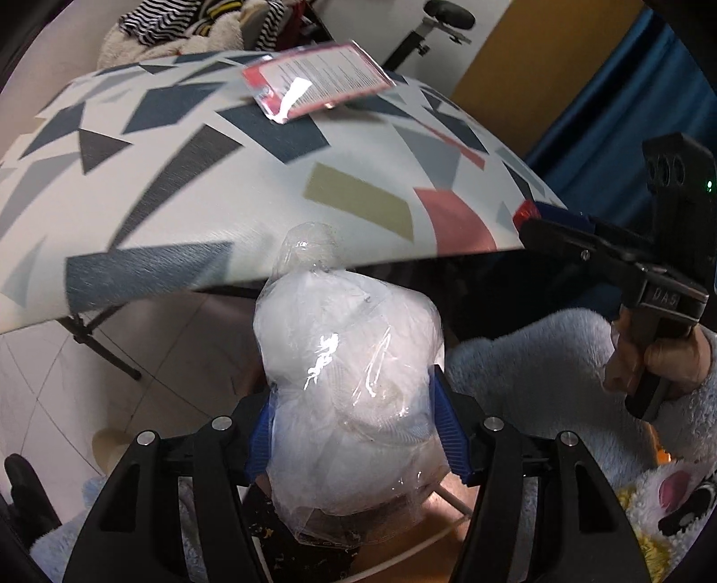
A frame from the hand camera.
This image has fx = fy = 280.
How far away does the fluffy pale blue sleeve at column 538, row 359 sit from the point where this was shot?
29 centimeters.

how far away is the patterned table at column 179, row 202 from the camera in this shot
14 centimeters.

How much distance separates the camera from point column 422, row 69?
93 centimeters.

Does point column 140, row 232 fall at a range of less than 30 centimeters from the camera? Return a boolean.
True

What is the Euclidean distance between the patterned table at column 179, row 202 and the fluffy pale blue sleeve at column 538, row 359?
40 centimeters.

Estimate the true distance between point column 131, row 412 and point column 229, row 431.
61 centimeters.

